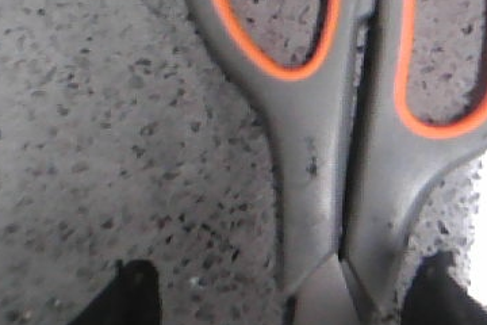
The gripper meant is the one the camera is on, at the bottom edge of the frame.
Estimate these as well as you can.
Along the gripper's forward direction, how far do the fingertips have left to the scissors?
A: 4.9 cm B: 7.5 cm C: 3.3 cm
C
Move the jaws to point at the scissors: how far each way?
right: 1.6 cm, up: 0.7 cm
